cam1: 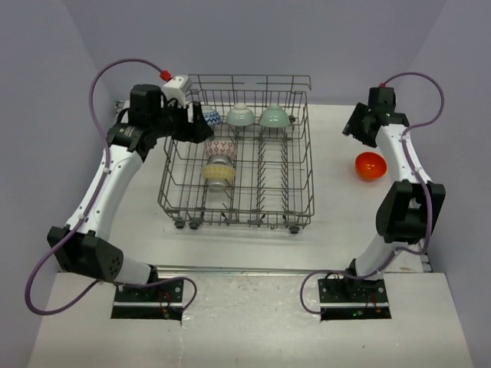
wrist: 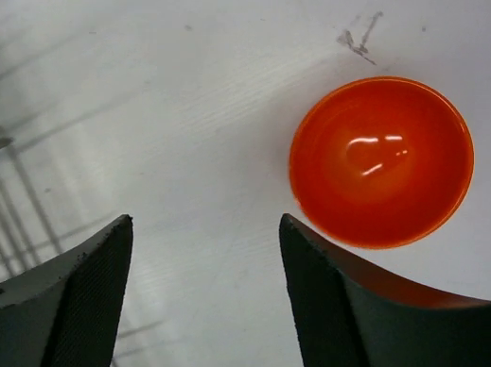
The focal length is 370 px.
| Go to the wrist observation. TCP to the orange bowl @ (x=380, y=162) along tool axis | 10 cm. |
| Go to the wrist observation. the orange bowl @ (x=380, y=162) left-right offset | 13 cm right. |
